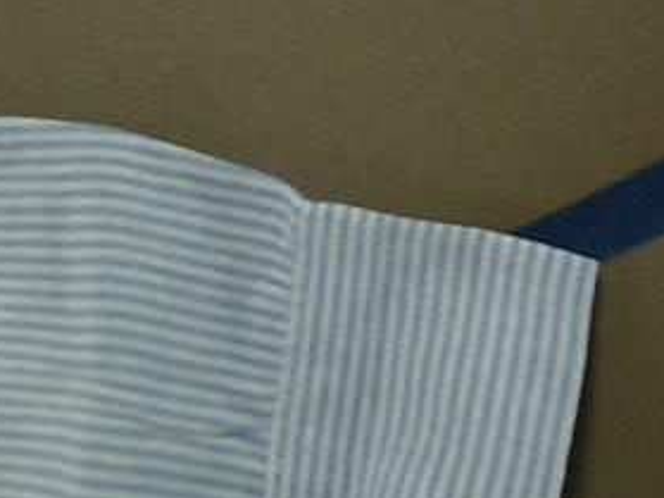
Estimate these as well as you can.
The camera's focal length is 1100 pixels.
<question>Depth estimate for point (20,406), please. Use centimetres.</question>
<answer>Maybe 17.6 centimetres.</answer>
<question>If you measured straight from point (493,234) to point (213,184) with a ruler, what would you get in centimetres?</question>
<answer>Approximately 4.4 centimetres.</answer>
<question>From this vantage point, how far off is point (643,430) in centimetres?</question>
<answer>I'd say 16.5 centimetres.</answer>
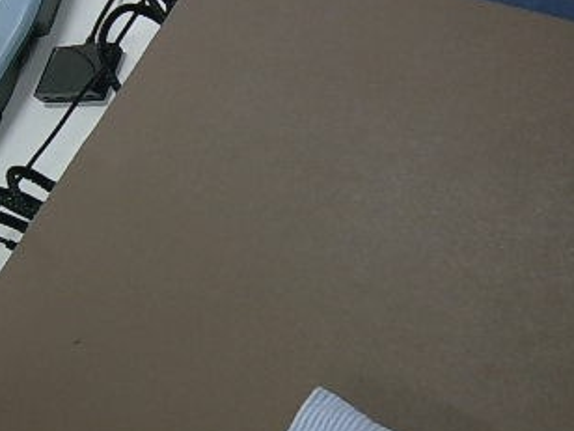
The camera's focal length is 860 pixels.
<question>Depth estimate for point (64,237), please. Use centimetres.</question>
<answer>Maybe 42.2 centimetres.</answer>
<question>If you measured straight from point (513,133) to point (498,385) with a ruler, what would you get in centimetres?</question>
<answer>Approximately 9.2 centimetres.</answer>
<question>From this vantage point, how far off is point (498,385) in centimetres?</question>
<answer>I'd say 27.6 centimetres.</answer>
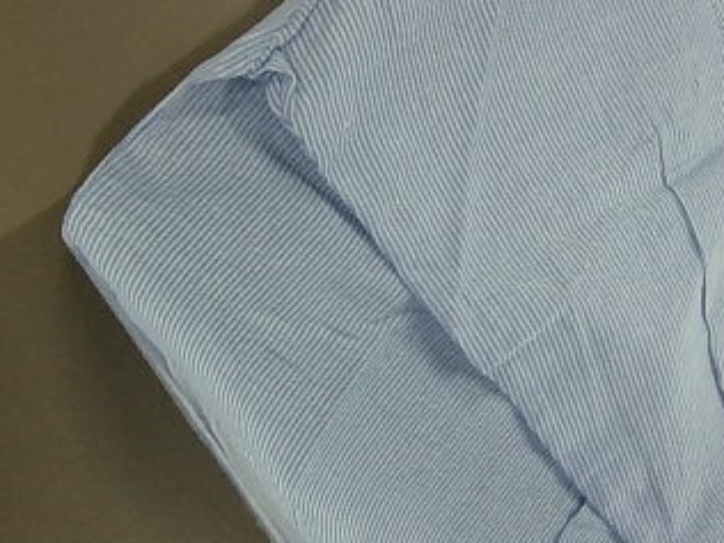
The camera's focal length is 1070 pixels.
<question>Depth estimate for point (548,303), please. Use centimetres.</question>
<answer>Maybe 46.2 centimetres.</answer>
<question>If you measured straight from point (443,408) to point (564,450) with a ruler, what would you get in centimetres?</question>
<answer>Approximately 6.9 centimetres.</answer>
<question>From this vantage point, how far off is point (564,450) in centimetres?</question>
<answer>I'd say 47.9 centimetres.</answer>
